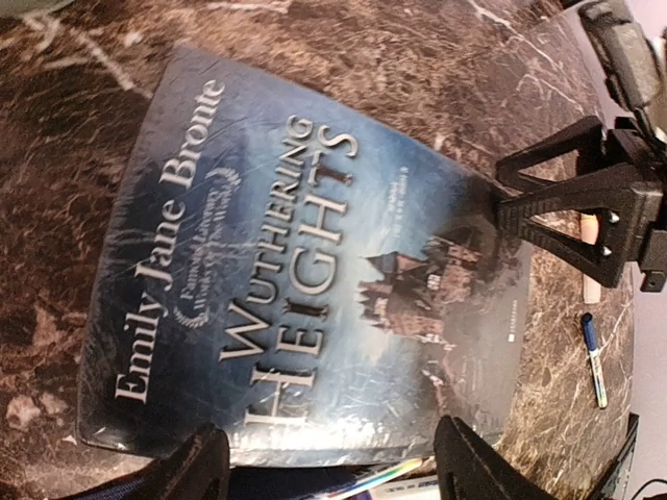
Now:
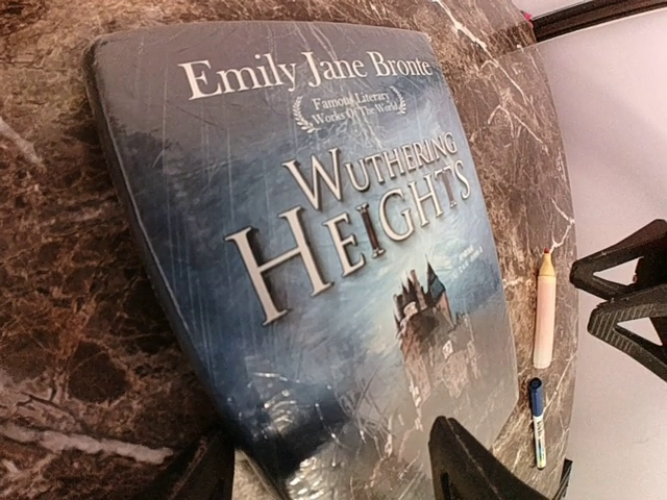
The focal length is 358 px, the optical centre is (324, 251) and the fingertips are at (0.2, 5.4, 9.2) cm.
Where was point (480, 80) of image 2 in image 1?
[506, 55]
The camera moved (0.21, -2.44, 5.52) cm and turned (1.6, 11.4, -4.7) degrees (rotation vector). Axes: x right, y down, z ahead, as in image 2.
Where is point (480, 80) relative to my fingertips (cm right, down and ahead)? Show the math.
Match in image 1: (506, 55)
Lens distortion: too large to triangulate
Estimated depth ≈ 22.9 cm
Right of the camera ≈ 11.7 cm
Down from the camera ≈ -12.7 cm
From the fingertips = (right, down, depth) − fingertips = (11.7, -12.7, 22.9) − (0.2, 5.4, 9.2) = (11.5, -18.1, 13.7) cm
Between the fingers? no
